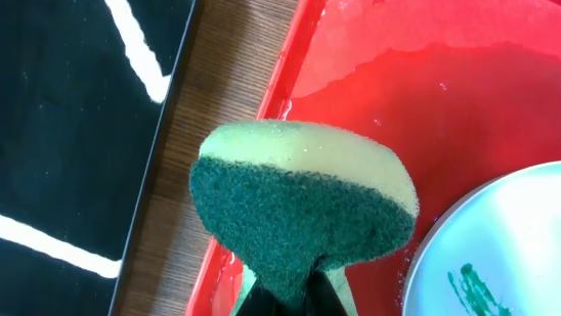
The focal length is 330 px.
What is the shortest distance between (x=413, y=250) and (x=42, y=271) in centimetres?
23.2

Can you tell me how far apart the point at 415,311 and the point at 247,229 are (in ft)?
0.600

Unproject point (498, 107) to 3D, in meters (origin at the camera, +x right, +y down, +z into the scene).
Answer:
(0.131, -0.030, 0.194)

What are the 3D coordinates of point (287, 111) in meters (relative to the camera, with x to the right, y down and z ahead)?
(0.004, -0.027, 0.196)

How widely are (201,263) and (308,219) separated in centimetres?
15.8

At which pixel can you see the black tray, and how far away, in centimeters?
(58, 134), 19.5 centimeters

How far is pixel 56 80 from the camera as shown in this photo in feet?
0.626

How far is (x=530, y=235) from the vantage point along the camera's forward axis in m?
0.203

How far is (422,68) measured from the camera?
0.191 meters

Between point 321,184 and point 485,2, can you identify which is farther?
point 485,2

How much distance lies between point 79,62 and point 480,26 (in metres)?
0.229

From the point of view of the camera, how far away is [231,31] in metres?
0.190

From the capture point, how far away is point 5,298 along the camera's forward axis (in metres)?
0.211

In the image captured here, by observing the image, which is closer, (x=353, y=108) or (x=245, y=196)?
(x=245, y=196)

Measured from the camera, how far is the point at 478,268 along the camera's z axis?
207mm

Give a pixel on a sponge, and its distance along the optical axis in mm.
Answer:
(304, 211), 72 mm

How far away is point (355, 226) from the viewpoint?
0.074 m

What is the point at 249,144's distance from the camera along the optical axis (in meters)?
0.076
